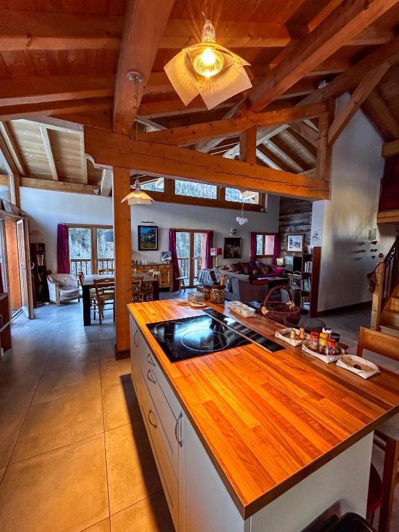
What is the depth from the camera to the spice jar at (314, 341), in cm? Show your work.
Opposite edges: (314, 331), (314, 349)
True size across the line of sight ~ 11.1 cm
Size in the image = 349 - 331 = 18 px
Focal length ~ 230 px
Depth = focal length * true size / size in the image = 230 * 11.1 / 18 = 141.8 cm
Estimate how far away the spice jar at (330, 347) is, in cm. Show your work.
Opposite edges: (330, 337), (329, 355)
True size across the line of sight ~ 9.8 cm
Size in the image = sqrt((330 - 329)**2 + (355 - 337)**2) = 18 px
Depth = focal length * true size / size in the image = 230 * 9.8 / 18 = 125.2 cm
